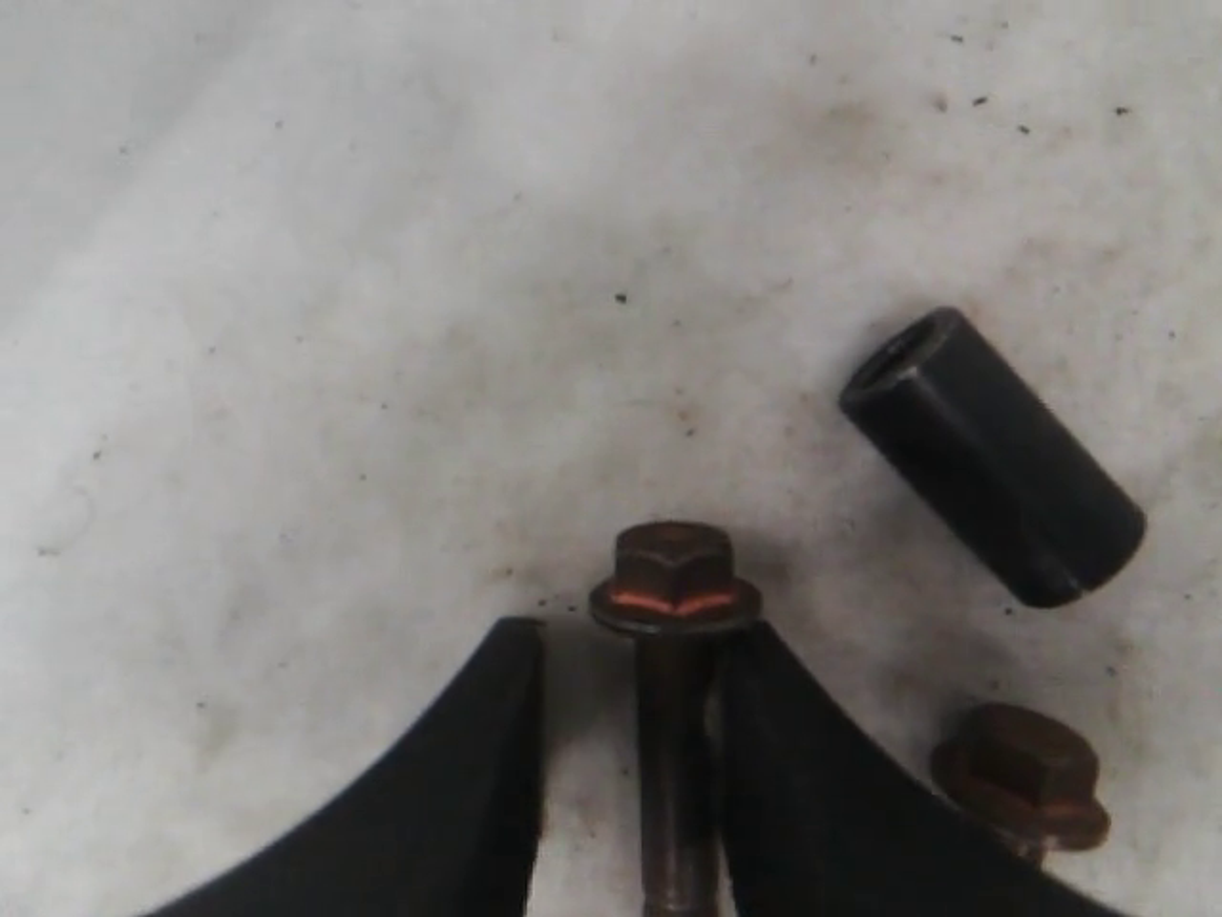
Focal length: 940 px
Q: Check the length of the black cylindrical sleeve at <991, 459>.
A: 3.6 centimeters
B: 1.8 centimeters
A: A
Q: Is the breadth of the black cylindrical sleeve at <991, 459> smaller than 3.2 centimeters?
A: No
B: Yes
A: B
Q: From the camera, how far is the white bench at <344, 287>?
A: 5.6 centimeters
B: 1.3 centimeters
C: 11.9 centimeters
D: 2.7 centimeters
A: C
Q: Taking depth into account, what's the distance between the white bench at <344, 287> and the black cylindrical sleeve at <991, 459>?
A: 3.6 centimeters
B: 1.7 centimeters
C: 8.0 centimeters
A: C
